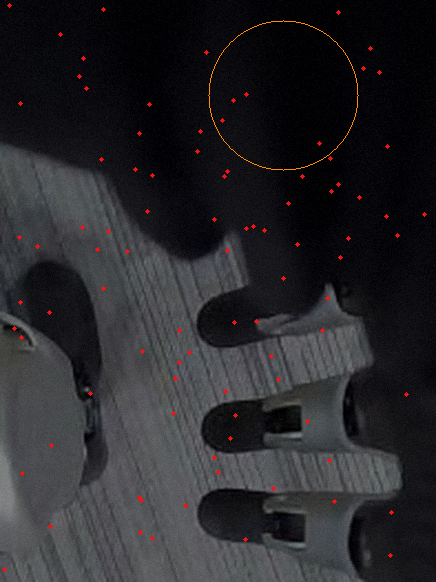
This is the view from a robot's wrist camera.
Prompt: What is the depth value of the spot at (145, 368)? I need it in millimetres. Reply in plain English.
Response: It's 577 millimeters away.

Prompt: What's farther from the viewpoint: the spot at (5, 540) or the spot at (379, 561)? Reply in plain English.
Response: The spot at (5, 540) lies farther out.

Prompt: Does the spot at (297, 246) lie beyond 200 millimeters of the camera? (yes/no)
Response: no

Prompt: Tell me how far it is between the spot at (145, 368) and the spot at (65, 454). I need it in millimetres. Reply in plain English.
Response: That's roughly 262 millimeters.

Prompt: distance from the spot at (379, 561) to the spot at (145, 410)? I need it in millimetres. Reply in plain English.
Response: roughly 472 millimeters

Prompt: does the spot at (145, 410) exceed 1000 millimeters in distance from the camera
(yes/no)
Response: no

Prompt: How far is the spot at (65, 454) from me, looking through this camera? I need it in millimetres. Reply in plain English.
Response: About 316 millimeters from the camera.

